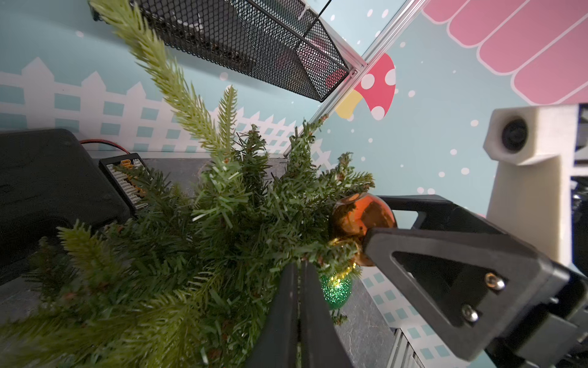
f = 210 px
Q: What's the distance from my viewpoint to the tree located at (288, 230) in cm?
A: Approx. 12.8 centimetres.
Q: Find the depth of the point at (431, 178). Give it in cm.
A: Approx. 61.3 centimetres.
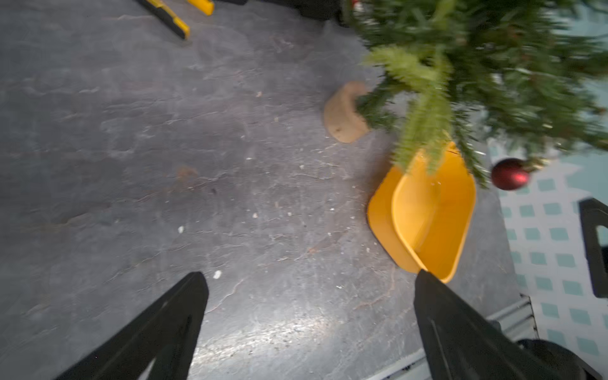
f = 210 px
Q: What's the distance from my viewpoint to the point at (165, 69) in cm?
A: Approx. 24.4 centimetres.
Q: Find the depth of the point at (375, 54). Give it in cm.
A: Approx. 14.8 centimetres.
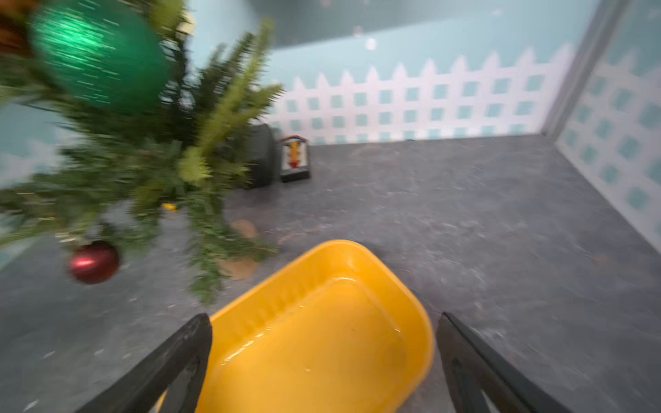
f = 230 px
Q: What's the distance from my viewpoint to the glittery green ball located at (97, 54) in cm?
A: Approx. 12.0 centimetres.
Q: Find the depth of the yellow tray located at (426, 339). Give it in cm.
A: Approx. 21.6 centimetres.
